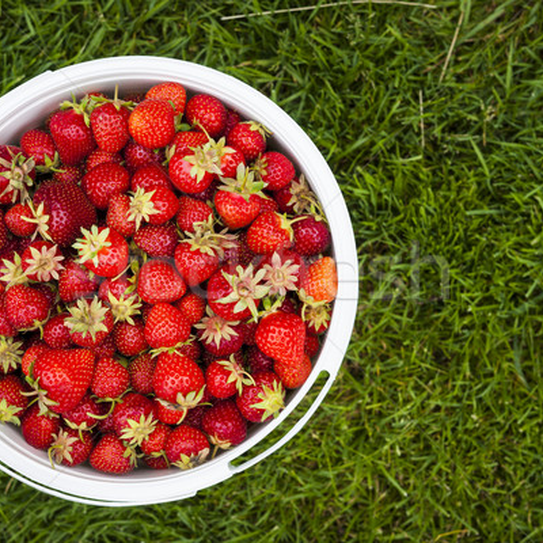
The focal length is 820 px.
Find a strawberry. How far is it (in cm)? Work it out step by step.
Location: (63, 378)
Edges: (50, 409), (75, 349)
Span in pixels = √((75 - 50)² + (409 - 349)²) = 65 px
True span ≈ 3.5 cm
Depth = focal length · true span / span in pixels = 820 · 3.5 / 65 = 44.2 cm
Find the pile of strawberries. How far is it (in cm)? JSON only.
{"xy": [136, 280], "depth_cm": 45.7}
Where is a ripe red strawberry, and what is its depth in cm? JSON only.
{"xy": [3, 173], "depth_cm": 45.0}
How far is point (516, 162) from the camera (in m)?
0.589
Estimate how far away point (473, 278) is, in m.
0.583
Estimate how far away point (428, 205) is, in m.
0.577
